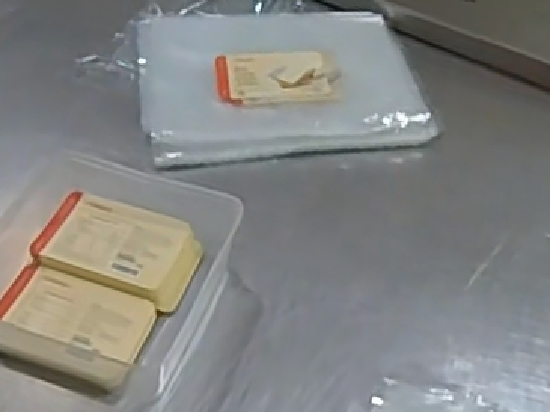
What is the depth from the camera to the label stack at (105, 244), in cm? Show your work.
Opposite edges: (49, 218), (193, 277)
True span parallel to the image plane ≈ 14.5 cm
Span in pixels = √((193 − 49)² + (277 − 218)²) = 156 px
Focal length ≈ 850 px
Distance from the camera = focal length × true span / span in pixels = 850 × 14.5 / 156 = 79.0 cm
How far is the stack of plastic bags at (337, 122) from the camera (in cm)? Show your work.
Opposite edges: (139, 96), (417, 80)
True span parallel to the image plane ≈ 33.7 cm
Span in pixels = √((417 − 139)² + (96 − 80)²) = 278 px
Distance from the camera = focal length × true span / span in pixels = 850 × 33.7 / 278 = 103.0 cm
